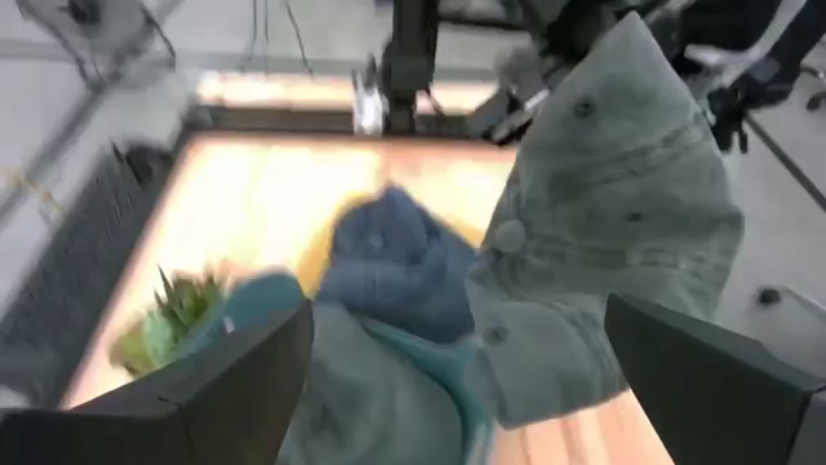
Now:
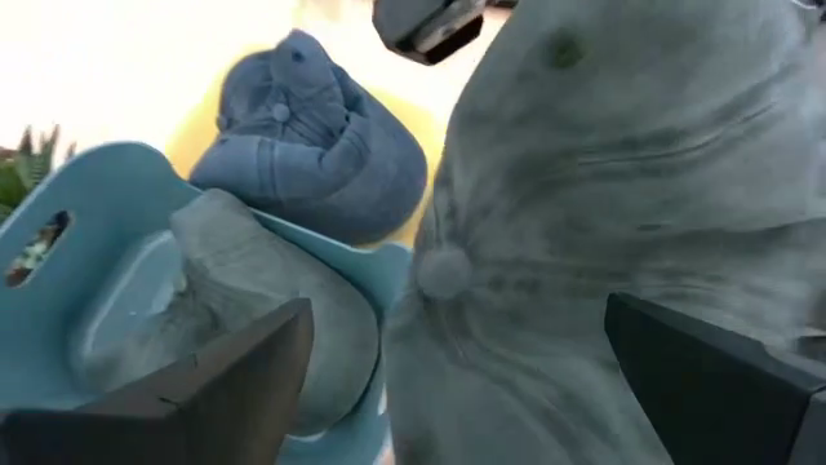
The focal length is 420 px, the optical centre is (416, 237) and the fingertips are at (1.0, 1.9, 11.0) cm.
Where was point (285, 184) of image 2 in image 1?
[383, 294]
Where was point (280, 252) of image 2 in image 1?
[380, 349]
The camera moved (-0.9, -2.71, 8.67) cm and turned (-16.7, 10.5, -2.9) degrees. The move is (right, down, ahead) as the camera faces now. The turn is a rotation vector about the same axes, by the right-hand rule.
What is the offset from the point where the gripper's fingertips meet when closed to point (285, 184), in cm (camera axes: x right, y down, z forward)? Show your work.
Same point in image 1: (383, 294)
Lens distortion: small
Without the rotation = (383, 294) rotated by (16.7, -10.5, 2.9) degrees = (303, 166)
Shift in x = 303 − 285 = 18 px
Pixels from centre = 303 − 416 = -113 px
Depth = (focal length × move right − pixels from centre × move ahead) / shift = (420 × (-0.9) − (-113) × 8.67) / 18 = (-378 − (-979.71)) / 18 = 601.71 / 18 = 33.4 cm
Right of the camera = (x − centre x) × depth / focal length = (285 − 416) × 33.4 / 420 = -10.4 cm
Down from the camera = (y − centre y) × depth / focal length = (184 − 237) × 33.4 / 420 = -4.2 cm
From the fingertips = (right, down, depth) − fingertips = (-10.4, -4.2, 33.4) − (1.0, 1.9, 11.0) = (-11.4, -6.1, 22.4) cm
Between the fingers? no
